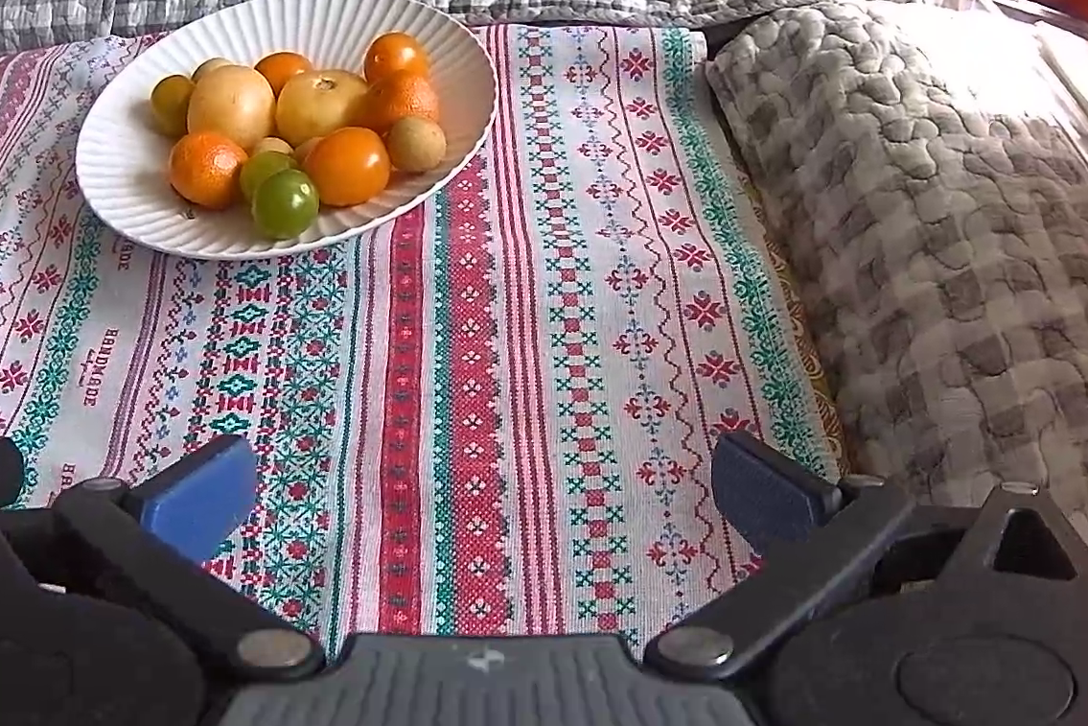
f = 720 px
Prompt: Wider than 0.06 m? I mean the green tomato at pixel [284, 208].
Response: No

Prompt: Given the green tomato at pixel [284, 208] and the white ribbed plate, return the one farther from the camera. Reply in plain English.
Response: Measured from the camera, the farther of the green tomato at pixel [284, 208] and the white ribbed plate is the white ribbed plate.

